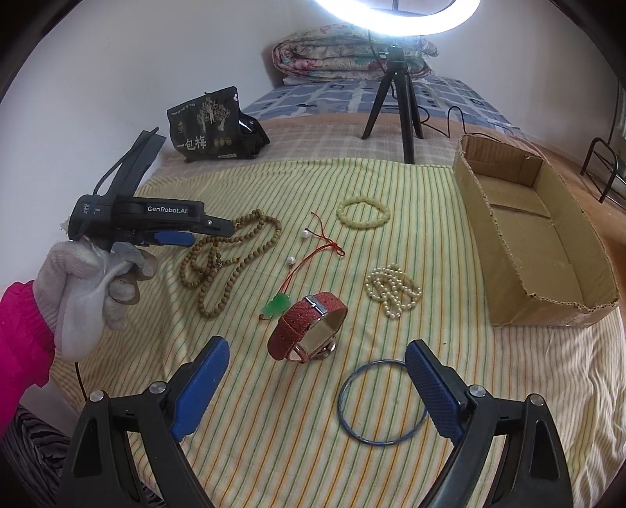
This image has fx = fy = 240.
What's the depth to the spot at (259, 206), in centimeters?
31.0cm.

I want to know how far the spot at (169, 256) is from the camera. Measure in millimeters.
285mm.

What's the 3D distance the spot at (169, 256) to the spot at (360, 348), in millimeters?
269mm.

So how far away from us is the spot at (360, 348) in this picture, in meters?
0.184m.

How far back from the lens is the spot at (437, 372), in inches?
3.1in.

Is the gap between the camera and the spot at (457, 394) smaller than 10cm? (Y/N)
Y.

